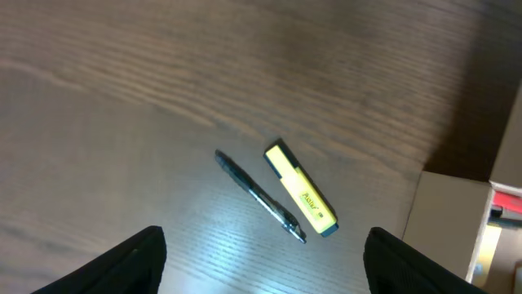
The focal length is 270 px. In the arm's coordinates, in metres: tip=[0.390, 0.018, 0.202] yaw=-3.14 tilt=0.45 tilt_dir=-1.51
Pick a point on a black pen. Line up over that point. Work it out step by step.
Black pen: pixel (231, 167)
Going straight down, the gripper lands at: (266, 174)
Gap right in the picture ≈ -0.041 m
Gap up in the picture ≈ 0.008 m
Picture right, in the arm's axes = (cos(yaw), sin(yaw)) = (cos(-3.14), sin(-3.14)) = (-1.000, -0.002)
Picture up, in the arm's axes = (-sin(yaw), cos(yaw)) = (0.002, -1.000)
Move = gap right · picture right + gap up · picture up = -0.041 · (-1.000, -0.002) + 0.008 · (0.002, -1.000) = (0.041, -0.008) m
Target = tip + move = (0.390, 0.018) + (0.041, -0.008) = (0.431, 0.010) m
Length of the move = √(0.041² + (-0.008)²) = 0.042 m
Lined up to begin with (within 0.02 m)? 0.042 ≥ 0.02, so no
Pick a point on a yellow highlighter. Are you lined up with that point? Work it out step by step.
Yellow highlighter: pixel (280, 158)
Going straight down, the gripper lands at: (266, 174)
Gap right in the picture ≈ 0.014 m
Gap up in the picture ≈ 0.020 m
Picture right, in the arm's axes = (cos(yaw), sin(yaw)) = (cos(-3.14), sin(-3.14)) = (-1.000, -0.002)
Picture up, in the arm's axes = (-sin(yaw), cos(yaw)) = (0.002, -1.000)
Move = gap right · picture right + gap up · picture up = 0.014 · (-1.000, -0.002) + 0.020 · (0.002, -1.000) = (-0.014, -0.020) m
Target = tip + move = (0.390, 0.018) + (-0.014, -0.020) = (0.376, -0.002) m
Length of the move = √((-0.014)² + (-0.020)²) = 0.024 m
Lined up (within 0.02 m)? 0.024 ≥ 0.02, so no
